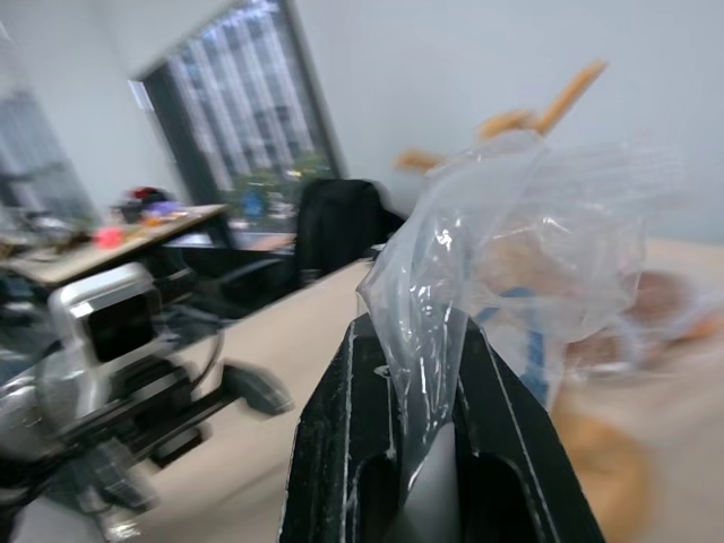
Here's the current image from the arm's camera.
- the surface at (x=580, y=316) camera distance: 129 millimetres
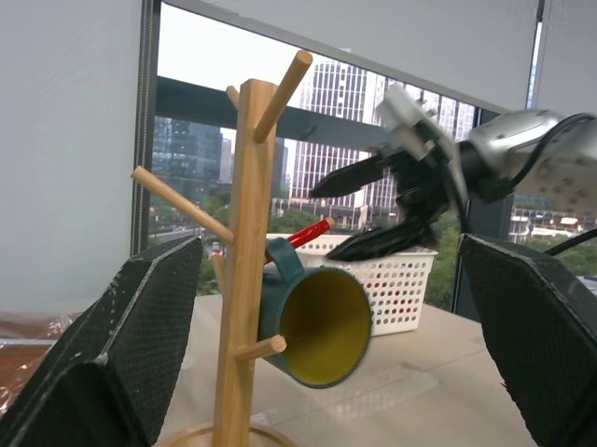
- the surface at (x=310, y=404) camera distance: 370 millimetres
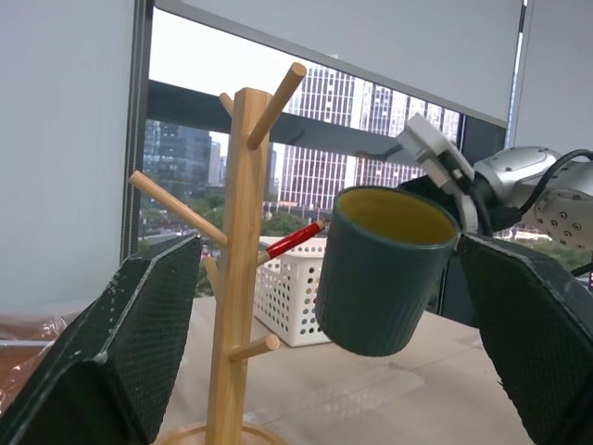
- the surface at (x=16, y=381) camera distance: 261 millimetres
